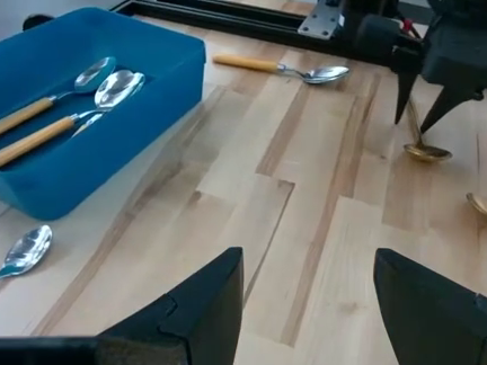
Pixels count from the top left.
Homework: given the wrist camera view, must the robot's hand move up or down to point directly at the orange handle at (255, 64)?
a) up b) down
a
Is the blue-handled spoon right of the gripper or left of it?
a) left b) right
a
Is the orange handle at (255, 64) leftwards compared to the claw?
a) Yes b) No
a
How far ahead of the fingertips, in the direction they point, is the blue-handled spoon?
a) 0.250 meters b) 0.151 meters c) 0.091 meters d) 0.055 meters
b
